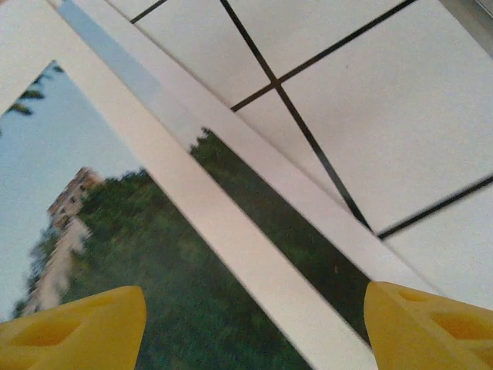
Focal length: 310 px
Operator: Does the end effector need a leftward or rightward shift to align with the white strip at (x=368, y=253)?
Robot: I'd say right.
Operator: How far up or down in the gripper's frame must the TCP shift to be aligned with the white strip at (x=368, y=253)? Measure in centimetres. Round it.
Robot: You'd move 2 centimetres down.
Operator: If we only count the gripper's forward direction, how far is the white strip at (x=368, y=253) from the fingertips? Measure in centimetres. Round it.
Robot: Roughly 5 centimetres ahead of the tips.
